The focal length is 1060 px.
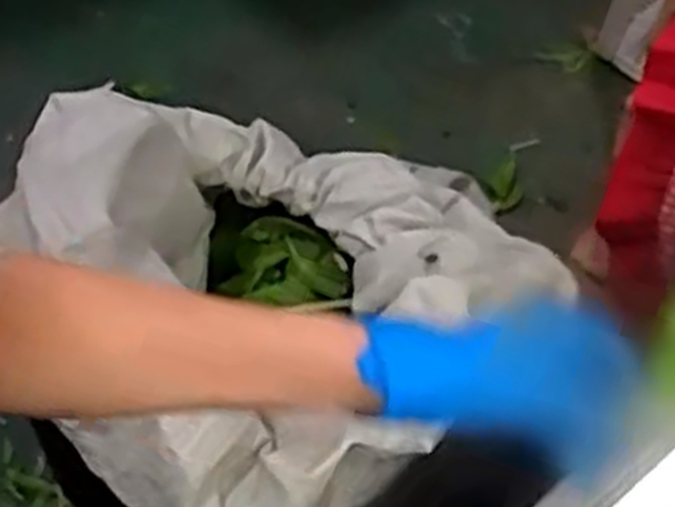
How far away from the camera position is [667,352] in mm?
524

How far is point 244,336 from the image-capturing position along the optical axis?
47.9cm

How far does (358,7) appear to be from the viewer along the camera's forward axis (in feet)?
6.631

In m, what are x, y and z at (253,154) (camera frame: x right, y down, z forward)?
(-0.085, -0.101, 1.087)

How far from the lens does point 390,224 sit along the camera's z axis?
1016mm

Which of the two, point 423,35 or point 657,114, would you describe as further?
point 423,35

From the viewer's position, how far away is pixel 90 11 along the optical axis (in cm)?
191.7

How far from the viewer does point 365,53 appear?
1995 millimetres

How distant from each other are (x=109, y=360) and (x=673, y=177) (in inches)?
26.38

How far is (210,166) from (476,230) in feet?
0.901

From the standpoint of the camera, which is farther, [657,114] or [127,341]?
[657,114]

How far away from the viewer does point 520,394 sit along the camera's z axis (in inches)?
20.07

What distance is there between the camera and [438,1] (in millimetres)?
2002

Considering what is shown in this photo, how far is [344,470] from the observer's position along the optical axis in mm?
794

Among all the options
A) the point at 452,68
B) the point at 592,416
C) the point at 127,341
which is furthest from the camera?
the point at 452,68

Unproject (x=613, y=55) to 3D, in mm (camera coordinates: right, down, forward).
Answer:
(491, -353, 1894)

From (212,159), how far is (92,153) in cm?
15.5

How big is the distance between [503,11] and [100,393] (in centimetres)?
175.5

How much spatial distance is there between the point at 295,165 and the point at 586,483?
606mm

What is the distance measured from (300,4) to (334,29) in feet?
0.274

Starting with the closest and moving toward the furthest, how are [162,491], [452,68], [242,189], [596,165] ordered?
1. [162,491]
2. [242,189]
3. [596,165]
4. [452,68]

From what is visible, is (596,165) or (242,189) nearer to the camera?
(242,189)

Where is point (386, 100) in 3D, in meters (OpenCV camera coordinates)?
(0.090, -0.280, 1.948)
